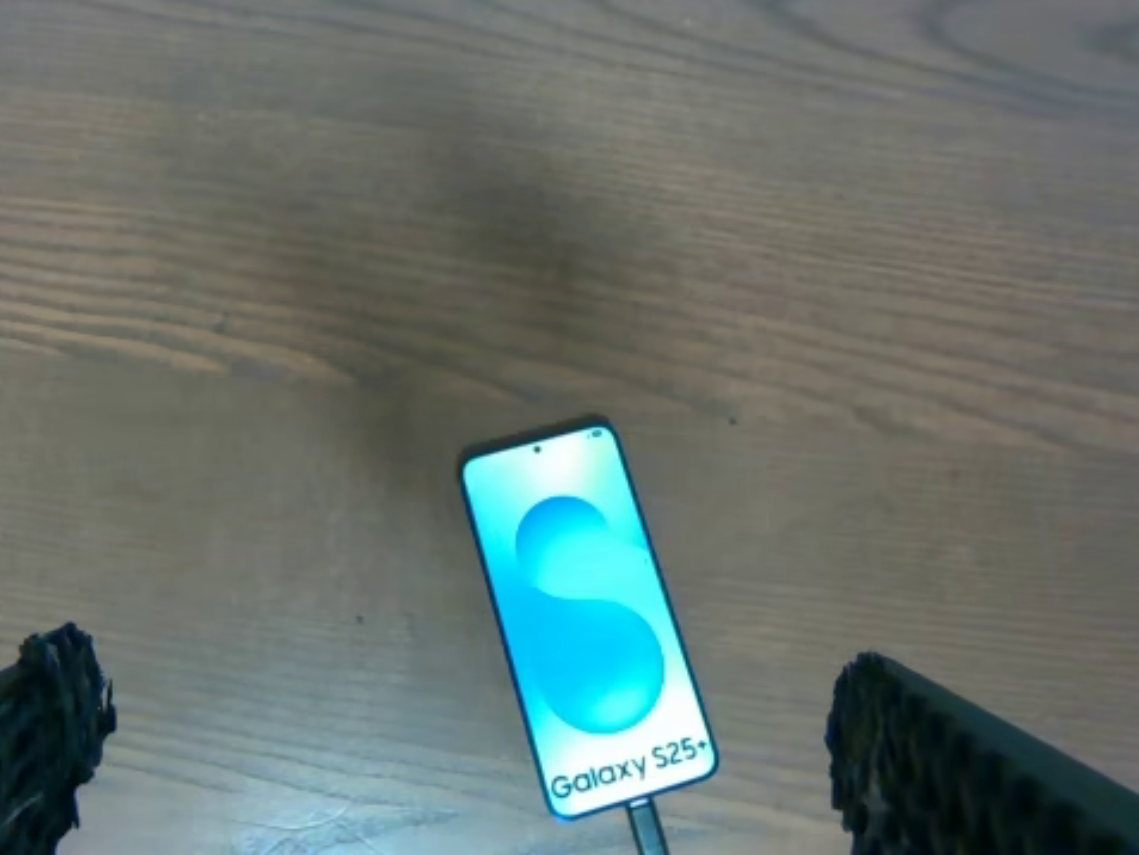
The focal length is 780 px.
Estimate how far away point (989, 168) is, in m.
0.41
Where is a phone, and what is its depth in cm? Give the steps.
Position in the image: (617, 724)
Edge pixels: (527, 432), (637, 795)
Size in pixels = √((637 - 527)² + (795 - 432)²) = 379 px
True size ≈ 16.1 cm
Distance from the camera = focal length · true size / size in pixels = 780 · 16.1 / 379 = 33.1 cm
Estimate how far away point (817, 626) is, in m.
0.35
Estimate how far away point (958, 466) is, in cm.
36.9
